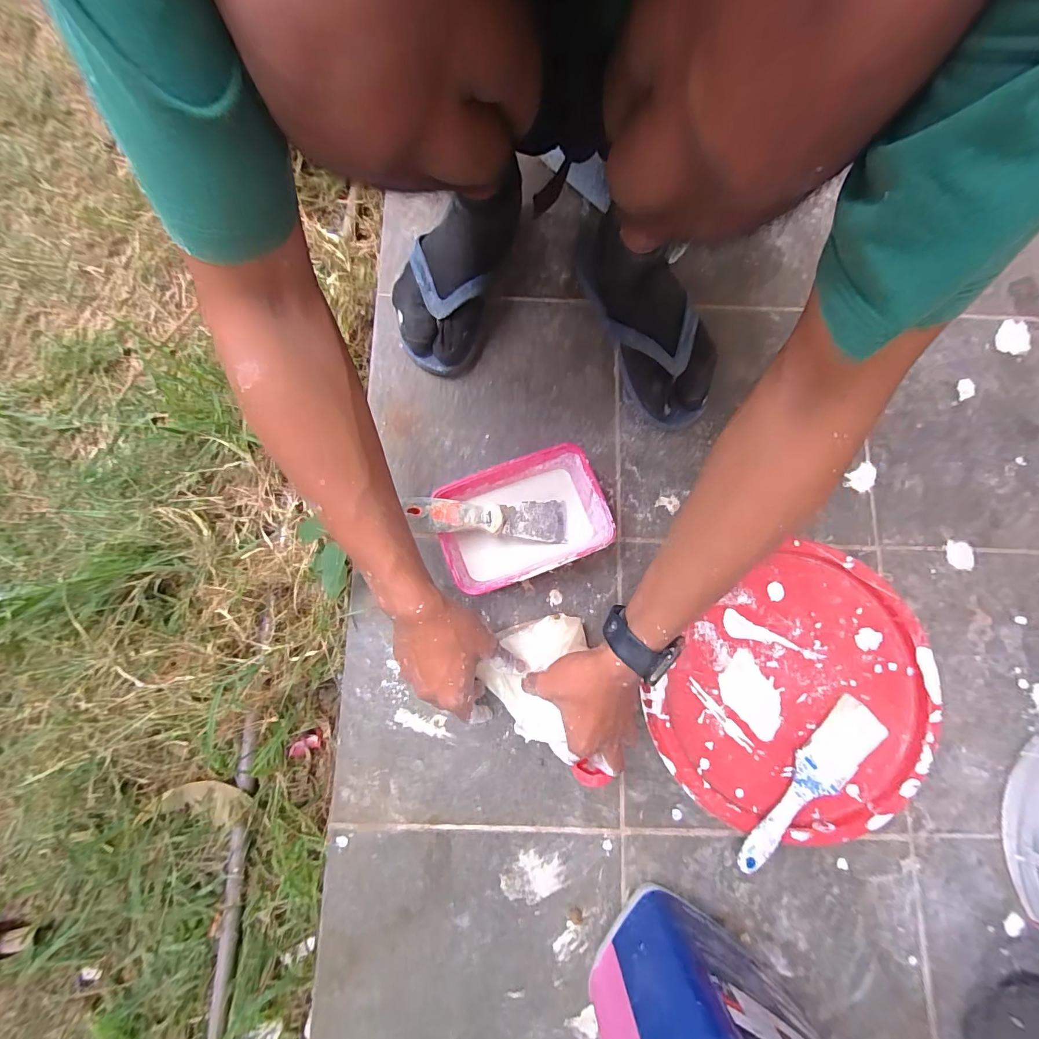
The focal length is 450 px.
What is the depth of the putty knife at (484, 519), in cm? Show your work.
Edges: (407, 520), (566, 523)
True size across the view ≈ 16.5 cm
Apparent size = √((566 - 407)² + (523 - 520)²) = 159 px
Depth = focal length · true size / apparent size = 450 · 16.5 / 159 = 46.7 cm
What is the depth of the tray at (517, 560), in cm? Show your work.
Edges: (440, 547), (602, 490)
True size across the view ≈ 18.7 cm
Apparent size = √((602 - 440)² + (547 - 490)²) = 172 px
Depth = focal length · true size / apparent size = 450 · 18.7 / 172 = 48.9 cm
